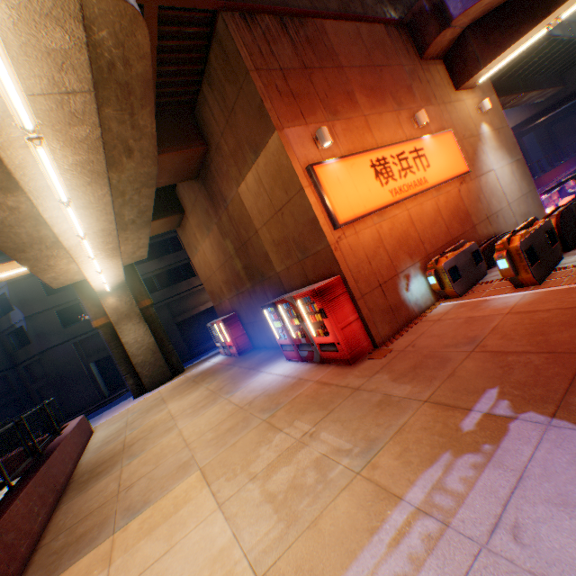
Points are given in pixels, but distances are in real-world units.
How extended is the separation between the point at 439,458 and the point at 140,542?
4354mm

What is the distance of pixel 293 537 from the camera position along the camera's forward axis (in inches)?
122

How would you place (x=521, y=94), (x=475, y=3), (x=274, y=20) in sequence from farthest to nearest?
(x=521, y=94) → (x=475, y=3) → (x=274, y=20)

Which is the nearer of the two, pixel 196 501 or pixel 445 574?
pixel 445 574

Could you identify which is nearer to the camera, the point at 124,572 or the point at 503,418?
the point at 503,418

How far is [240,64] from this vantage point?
6.91m

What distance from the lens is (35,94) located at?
3.83 meters

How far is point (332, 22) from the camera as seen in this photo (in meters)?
8.55

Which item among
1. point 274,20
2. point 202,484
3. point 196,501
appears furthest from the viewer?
point 274,20

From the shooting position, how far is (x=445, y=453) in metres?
3.25

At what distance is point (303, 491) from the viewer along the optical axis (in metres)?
3.68

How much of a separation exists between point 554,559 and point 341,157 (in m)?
7.55

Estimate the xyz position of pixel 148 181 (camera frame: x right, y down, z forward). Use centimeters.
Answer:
(-407, -312, 843)

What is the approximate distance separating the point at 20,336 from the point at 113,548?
28.3 metres

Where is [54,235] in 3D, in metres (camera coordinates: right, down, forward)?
(-7.23, -1.63, 8.91)

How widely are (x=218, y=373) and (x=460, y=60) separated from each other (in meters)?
15.5

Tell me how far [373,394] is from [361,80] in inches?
351

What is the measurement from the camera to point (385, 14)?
10.1 meters

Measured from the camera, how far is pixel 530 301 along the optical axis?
5.80 metres

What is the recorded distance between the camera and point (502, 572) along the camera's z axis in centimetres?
206

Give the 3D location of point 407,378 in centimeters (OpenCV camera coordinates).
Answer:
(213, 162, 514)

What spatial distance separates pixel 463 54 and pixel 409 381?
486 inches

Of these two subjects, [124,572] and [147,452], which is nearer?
[124,572]
